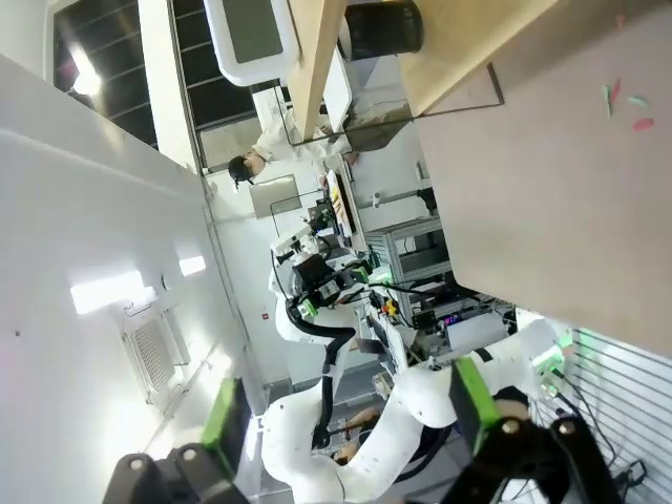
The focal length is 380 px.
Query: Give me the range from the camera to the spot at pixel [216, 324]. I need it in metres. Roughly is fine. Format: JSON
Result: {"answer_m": 4.8}
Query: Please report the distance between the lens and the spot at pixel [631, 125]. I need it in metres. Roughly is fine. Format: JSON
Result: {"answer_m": 0.3}
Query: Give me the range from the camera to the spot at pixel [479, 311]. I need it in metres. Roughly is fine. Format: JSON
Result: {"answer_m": 2.4}
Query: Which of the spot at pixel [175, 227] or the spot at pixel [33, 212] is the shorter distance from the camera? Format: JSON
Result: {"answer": "spot at pixel [33, 212]"}
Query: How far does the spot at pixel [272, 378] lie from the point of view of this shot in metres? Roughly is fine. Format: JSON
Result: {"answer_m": 6.5}
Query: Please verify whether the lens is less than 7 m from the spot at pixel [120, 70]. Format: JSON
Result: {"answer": true}
